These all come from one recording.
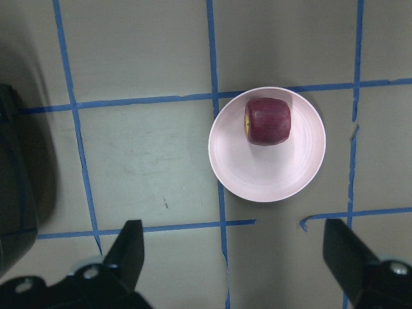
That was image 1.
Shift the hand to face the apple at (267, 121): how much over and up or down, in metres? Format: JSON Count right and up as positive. {"right_m": 0.064, "up_m": 0.026}
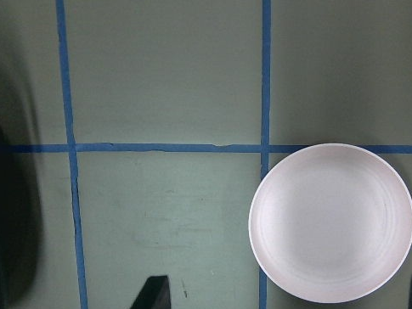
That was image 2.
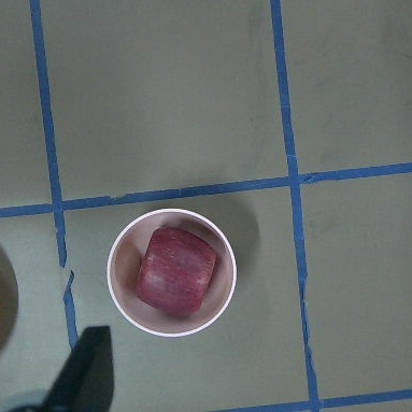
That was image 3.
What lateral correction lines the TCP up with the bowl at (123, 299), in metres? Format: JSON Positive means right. {"right_m": -0.110}
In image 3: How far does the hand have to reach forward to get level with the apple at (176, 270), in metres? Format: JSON {"value_m": 0.292}
